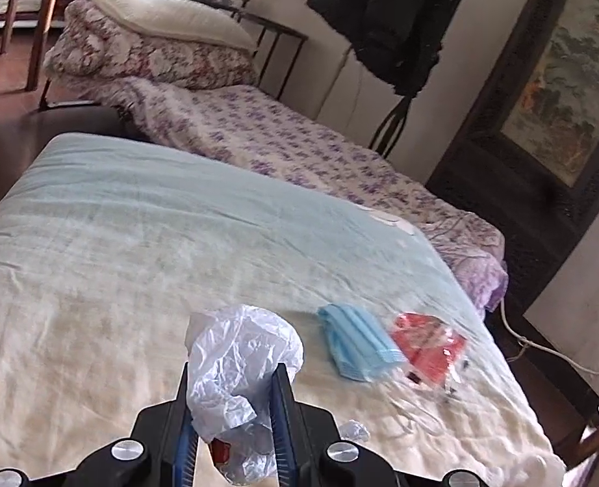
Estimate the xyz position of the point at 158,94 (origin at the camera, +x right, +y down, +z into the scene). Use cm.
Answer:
(-40.0, -44.9, 107.4)

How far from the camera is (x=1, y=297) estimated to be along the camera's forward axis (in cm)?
18.1

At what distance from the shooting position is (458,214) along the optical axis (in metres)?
1.184

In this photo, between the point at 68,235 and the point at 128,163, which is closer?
the point at 68,235

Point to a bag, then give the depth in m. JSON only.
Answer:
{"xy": [241, 385], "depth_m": 0.091}

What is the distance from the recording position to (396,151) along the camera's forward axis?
5.336ft

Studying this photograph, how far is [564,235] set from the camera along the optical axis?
1188mm

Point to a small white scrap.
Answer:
(355,430)

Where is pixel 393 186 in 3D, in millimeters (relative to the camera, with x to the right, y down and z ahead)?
(305, -185, 1261)

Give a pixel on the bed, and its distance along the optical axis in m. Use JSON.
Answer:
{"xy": [39, 326], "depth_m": 0.179}

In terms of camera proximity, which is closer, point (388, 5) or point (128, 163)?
point (128, 163)

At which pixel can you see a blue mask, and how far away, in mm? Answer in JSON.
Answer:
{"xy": [355, 346], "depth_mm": 255}

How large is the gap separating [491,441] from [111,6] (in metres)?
1.539

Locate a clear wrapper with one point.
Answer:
[429,346]

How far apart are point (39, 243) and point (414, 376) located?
0.288 m

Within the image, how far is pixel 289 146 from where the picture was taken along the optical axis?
1.301 metres

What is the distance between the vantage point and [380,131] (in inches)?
57.80

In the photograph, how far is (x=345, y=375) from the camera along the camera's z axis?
0.250 meters

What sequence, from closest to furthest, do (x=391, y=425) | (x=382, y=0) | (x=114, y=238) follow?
(x=391, y=425) → (x=114, y=238) → (x=382, y=0)

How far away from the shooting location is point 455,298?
0.426 meters

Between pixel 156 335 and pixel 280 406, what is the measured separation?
5.76 inches

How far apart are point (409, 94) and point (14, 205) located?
4.809 feet
